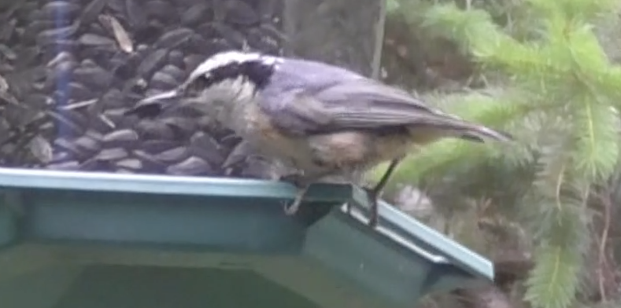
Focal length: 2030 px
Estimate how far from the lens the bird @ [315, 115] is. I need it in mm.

574 millimetres

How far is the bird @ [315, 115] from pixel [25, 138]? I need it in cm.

9.7 centimetres

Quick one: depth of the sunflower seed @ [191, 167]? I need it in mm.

612 millimetres

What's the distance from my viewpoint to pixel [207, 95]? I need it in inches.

22.9 inches

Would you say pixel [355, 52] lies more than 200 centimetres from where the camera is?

no

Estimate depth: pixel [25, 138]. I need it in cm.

61.5 centimetres

